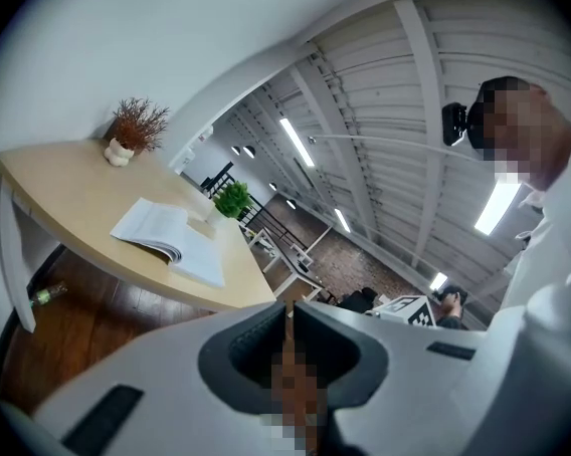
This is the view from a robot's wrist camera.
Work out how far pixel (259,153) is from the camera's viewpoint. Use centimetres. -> 480.5cm
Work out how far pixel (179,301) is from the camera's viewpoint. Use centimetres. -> 32.1cm
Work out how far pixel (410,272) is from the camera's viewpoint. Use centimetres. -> 327.9cm
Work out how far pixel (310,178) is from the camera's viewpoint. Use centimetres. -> 426.9cm
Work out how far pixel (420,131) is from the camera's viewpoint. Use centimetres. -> 124.1cm
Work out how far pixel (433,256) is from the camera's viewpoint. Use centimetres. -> 258.5cm
